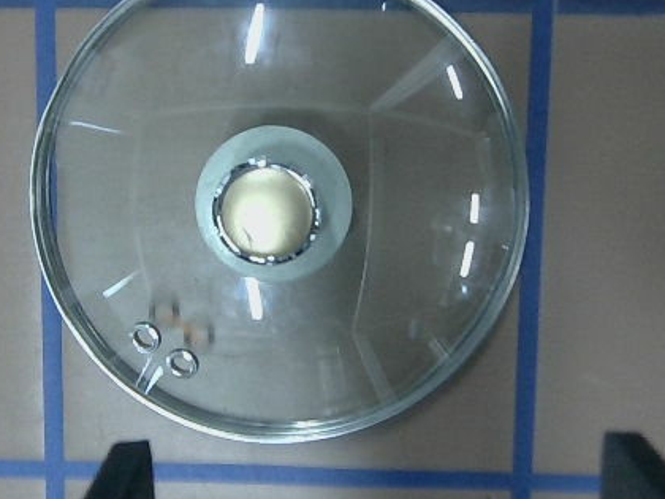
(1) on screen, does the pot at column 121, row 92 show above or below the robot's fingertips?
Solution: Above
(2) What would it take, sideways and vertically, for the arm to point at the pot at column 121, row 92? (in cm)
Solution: Left by 10.4 cm; up by 8.2 cm
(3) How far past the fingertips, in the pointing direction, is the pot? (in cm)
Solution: 19.2 cm
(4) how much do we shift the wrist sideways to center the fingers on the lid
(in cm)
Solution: Left by 0.8 cm
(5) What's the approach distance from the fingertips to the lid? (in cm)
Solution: 19.0 cm
